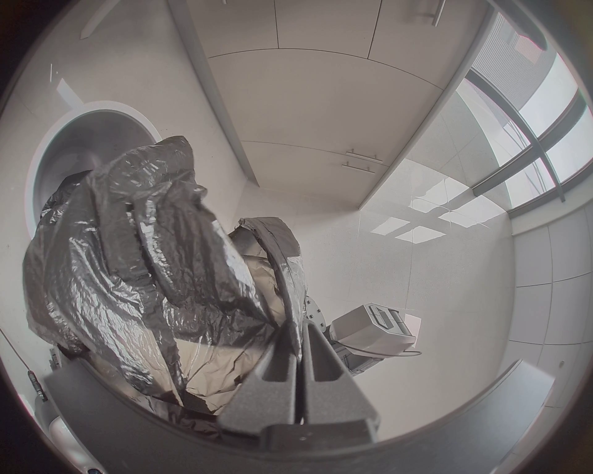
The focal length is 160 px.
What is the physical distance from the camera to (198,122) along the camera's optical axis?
0.479 metres

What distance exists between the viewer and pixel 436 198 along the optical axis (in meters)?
0.996

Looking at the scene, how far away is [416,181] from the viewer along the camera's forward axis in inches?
40.63

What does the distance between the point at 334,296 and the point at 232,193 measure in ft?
2.806

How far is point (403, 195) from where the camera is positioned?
1.004 m

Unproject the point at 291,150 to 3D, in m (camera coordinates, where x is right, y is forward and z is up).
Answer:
(-0.019, 0.642, 0.379)

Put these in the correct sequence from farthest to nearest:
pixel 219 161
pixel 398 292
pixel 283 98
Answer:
pixel 398 292, pixel 219 161, pixel 283 98

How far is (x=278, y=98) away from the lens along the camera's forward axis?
16.10 inches

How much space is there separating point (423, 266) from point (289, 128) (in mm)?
1111

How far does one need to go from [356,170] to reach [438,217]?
86.5 centimetres

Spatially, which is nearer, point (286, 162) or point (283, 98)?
point (283, 98)

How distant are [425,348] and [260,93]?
1.582 metres

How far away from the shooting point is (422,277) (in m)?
0.860

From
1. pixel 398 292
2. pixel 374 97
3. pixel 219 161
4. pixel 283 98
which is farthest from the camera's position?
pixel 398 292

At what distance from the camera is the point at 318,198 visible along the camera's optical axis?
3.315ft

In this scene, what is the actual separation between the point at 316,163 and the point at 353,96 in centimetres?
35.4

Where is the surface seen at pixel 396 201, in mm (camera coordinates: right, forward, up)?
(699, 994, 252)

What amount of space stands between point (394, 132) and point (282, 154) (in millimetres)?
471

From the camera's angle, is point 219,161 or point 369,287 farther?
point 369,287

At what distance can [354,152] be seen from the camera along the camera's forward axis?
57.0 cm

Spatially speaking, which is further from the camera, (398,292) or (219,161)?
(398,292)

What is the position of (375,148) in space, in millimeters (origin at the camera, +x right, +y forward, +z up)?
(297, 517, 336)

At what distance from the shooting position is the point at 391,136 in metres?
0.443
